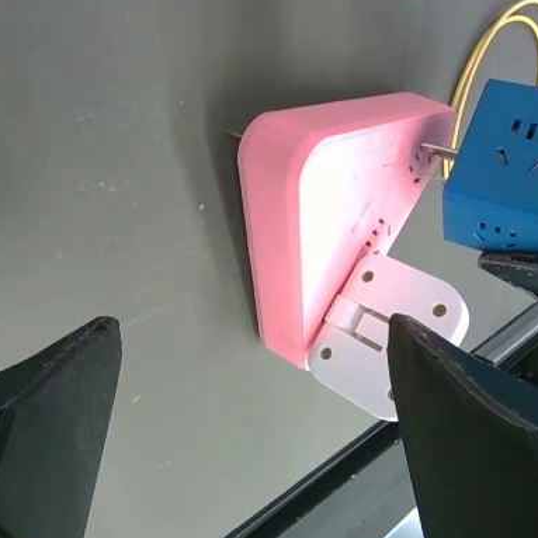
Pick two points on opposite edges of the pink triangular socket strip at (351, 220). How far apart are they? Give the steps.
Actual span ≈ 13.1 cm
Endpoints: (344, 101), (364, 408)
Span in the image = √((364 − 344)² + (408 − 101)²) = 308 px
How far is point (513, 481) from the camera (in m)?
0.08
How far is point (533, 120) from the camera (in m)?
0.22
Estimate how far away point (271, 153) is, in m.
0.20
